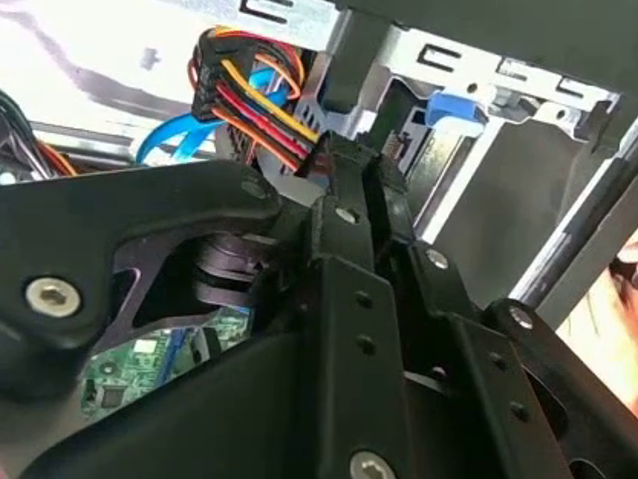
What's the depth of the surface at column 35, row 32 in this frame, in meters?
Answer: 0.277
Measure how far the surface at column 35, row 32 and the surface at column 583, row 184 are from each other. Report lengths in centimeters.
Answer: 24.7
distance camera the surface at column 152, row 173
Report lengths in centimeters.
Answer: 10.3
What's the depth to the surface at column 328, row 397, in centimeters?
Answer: 7.3
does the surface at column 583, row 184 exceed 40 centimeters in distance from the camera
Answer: No.
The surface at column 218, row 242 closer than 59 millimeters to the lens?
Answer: No.
